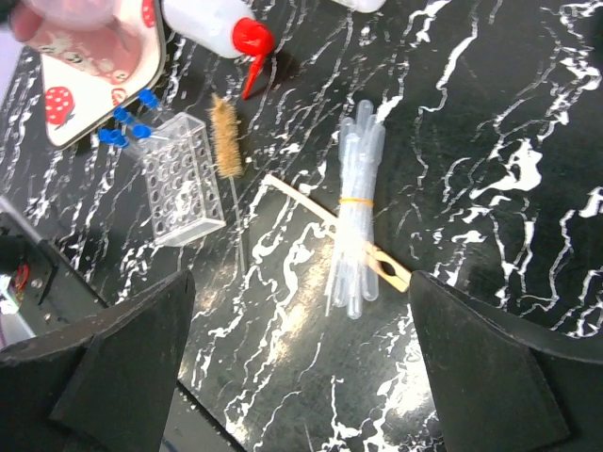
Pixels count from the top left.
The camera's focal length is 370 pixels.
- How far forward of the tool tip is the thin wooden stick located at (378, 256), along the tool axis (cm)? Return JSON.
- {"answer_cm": 10.0}
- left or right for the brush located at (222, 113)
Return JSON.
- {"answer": "left"}
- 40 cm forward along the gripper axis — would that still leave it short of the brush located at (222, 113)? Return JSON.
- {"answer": false}
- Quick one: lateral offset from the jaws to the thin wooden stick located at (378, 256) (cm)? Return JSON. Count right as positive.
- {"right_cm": 6.3}
